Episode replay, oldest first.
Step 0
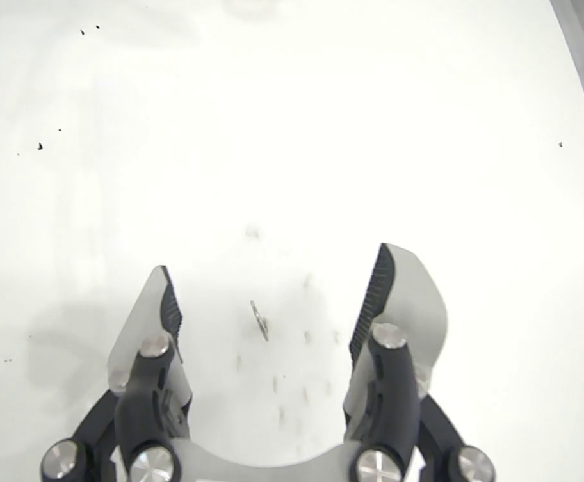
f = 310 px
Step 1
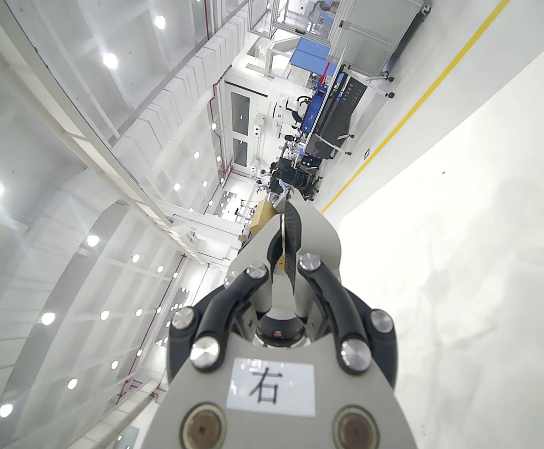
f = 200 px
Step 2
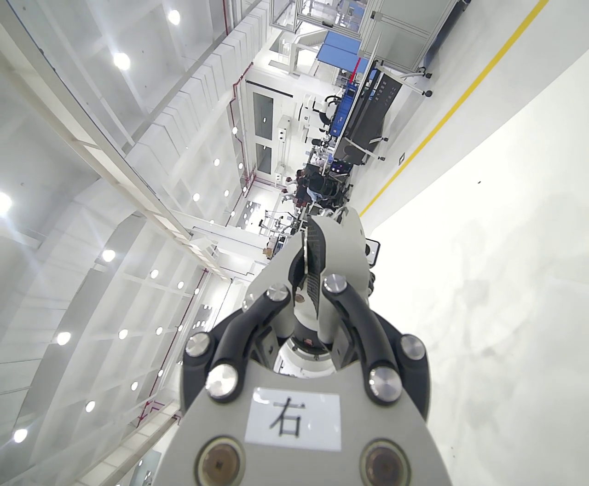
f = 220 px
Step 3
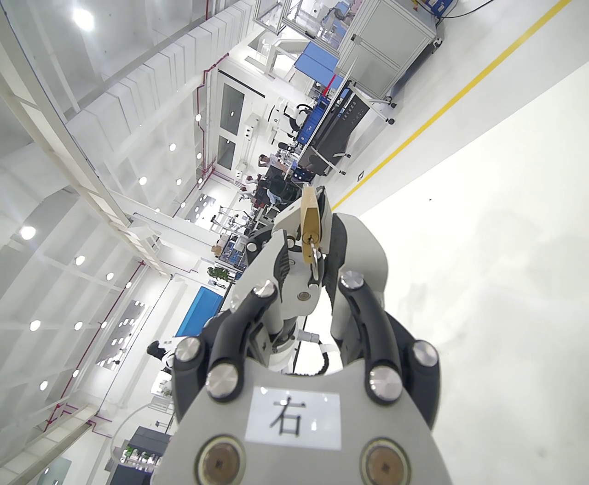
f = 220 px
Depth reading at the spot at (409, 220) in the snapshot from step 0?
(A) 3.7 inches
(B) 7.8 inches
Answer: (B) 7.8 inches
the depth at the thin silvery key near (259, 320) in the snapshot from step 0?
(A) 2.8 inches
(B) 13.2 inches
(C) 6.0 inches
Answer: (C) 6.0 inches
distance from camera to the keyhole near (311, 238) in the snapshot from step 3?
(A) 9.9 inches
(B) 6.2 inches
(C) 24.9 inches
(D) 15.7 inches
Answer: (B) 6.2 inches
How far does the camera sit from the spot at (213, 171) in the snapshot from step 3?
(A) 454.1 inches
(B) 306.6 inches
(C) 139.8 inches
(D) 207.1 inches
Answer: (B) 306.6 inches
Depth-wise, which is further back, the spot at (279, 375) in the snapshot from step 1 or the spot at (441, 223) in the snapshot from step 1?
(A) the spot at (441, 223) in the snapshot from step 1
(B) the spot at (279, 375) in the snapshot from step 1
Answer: (A) the spot at (441, 223) in the snapshot from step 1
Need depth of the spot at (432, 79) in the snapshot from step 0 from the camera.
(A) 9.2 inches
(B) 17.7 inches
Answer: (A) 9.2 inches
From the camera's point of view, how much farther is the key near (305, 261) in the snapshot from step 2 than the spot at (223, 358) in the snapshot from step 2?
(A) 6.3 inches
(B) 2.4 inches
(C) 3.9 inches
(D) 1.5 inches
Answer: (B) 2.4 inches
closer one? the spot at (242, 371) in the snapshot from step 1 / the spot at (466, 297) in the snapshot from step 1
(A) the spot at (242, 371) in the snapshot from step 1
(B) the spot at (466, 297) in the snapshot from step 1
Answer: (A) the spot at (242, 371) in the snapshot from step 1
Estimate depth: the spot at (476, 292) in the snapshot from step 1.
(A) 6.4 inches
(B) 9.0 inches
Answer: (B) 9.0 inches
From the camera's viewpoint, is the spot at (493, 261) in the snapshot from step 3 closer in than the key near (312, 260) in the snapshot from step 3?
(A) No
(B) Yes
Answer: (A) No
